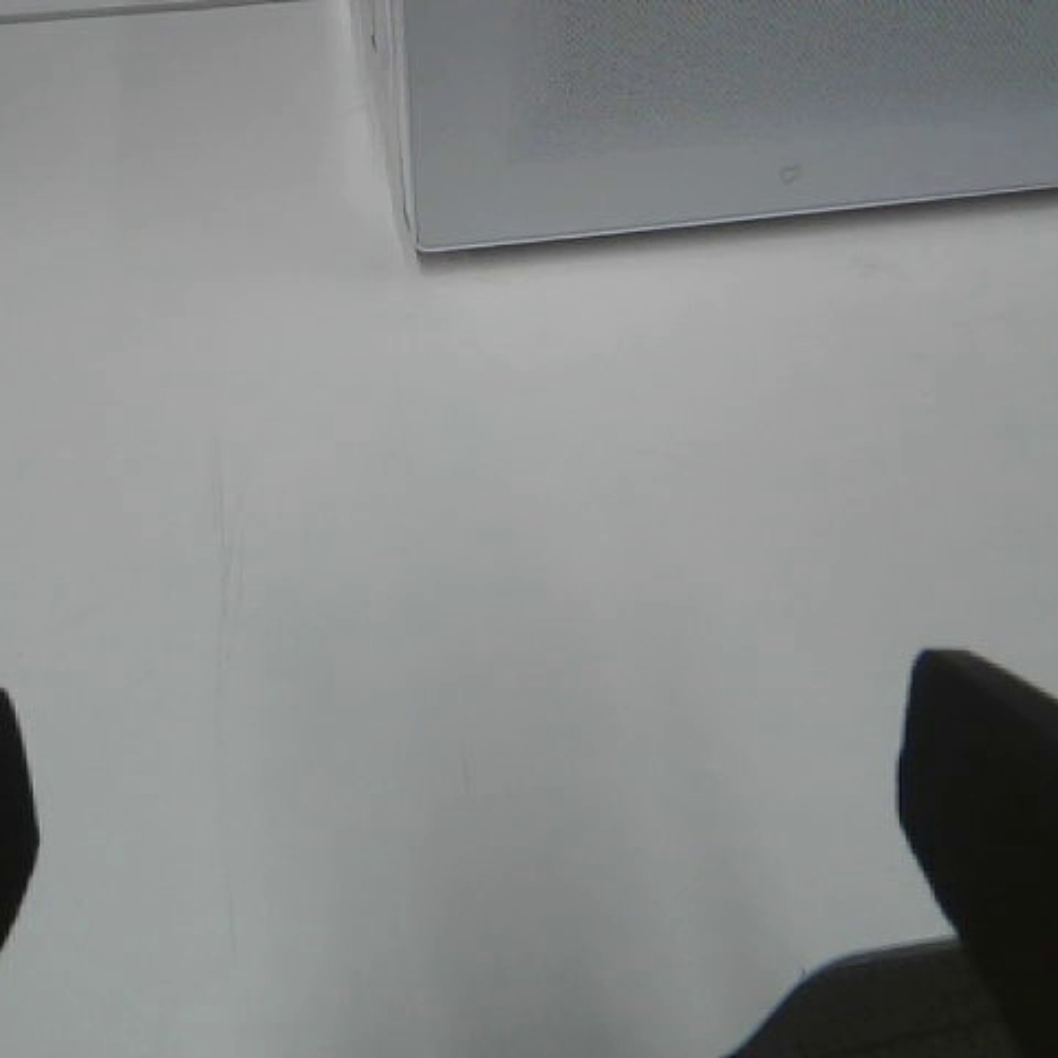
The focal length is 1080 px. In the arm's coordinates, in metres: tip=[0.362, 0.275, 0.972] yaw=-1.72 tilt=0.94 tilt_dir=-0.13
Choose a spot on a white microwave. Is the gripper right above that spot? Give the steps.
White microwave: pixel (763, 113)
Going straight down, the gripper lands at: (468, 1039)
Gap right in the picture: about 0.130 m
Gap up in the picture: about 0.362 m
Picture right, in the arm's axes = (cos(yaw), sin(yaw)) = (cos(-1.72), sin(-1.72)) = (-0.149, -0.989)
Picture up, in the arm's axes = (-sin(yaw), cos(yaw)) = (0.989, -0.149)
Move = gap right * picture right + gap up * picture up = 0.130 * (-0.149, -0.989) + 0.362 * (0.989, -0.149) = (0.339, -0.183) m
Target = tip + move = (0.362, 0.275) + (0.339, -0.183) = (0.701, 0.092) m
Length of the move = sqrt(0.339^2 + (-0.183)^2) = 0.385 m
Lined up (within 0.02 m)? 0.385 >= 0.02, so no
